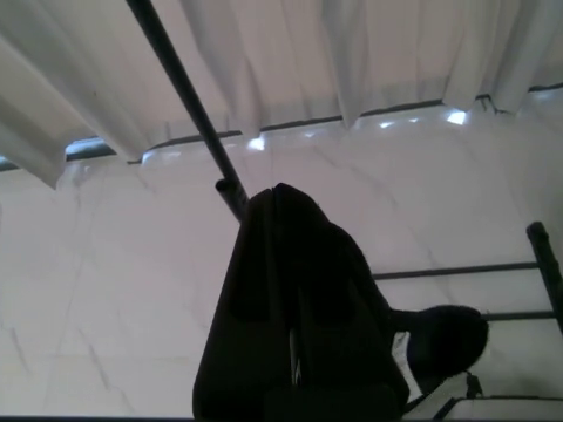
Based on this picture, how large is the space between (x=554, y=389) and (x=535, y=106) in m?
0.95

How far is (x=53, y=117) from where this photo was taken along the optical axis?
4.941 ft

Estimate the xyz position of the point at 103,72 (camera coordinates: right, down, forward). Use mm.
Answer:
(-655, -513, 1334)

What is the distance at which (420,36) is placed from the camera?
1.28 metres

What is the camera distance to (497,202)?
129.4 centimetres

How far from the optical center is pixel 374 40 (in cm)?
129.3

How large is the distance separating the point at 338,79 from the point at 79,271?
1246mm

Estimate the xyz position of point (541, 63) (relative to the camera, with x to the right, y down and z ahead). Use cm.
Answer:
(79.7, -45.5, 124.6)

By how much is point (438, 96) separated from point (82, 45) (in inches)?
50.60

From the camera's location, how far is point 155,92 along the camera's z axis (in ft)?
4.75

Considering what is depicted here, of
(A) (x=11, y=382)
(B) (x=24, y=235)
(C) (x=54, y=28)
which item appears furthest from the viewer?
(B) (x=24, y=235)

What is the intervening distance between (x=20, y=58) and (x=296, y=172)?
101.6 centimetres

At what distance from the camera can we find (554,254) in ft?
3.80

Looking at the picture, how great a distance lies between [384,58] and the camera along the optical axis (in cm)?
135.5

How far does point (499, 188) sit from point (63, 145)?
5.836 feet

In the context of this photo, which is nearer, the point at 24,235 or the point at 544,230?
the point at 544,230

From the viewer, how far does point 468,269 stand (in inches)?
47.44

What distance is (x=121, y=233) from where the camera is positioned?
4.970 ft

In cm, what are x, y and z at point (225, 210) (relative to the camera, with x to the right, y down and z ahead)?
(-21.9, -0.1, 146.3)

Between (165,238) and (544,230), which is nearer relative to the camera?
(544,230)

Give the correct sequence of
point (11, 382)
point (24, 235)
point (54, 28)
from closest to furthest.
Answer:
point (54, 28), point (11, 382), point (24, 235)

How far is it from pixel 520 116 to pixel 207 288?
1.27m

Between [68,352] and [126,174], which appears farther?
[126,174]
